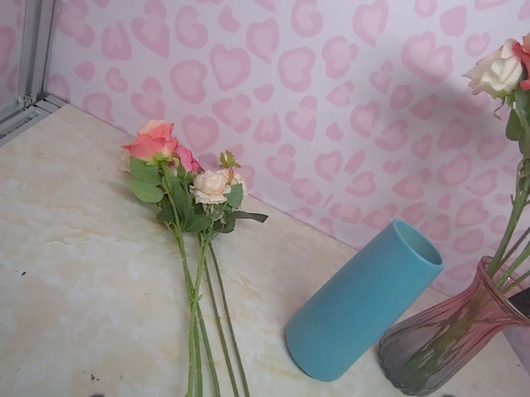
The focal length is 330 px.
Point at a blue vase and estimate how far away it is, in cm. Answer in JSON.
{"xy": [349, 314], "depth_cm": 39.1}
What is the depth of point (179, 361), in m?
0.373
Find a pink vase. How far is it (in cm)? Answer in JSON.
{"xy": [428, 345], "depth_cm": 46.9}
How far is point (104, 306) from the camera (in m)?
0.373
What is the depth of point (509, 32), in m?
0.569
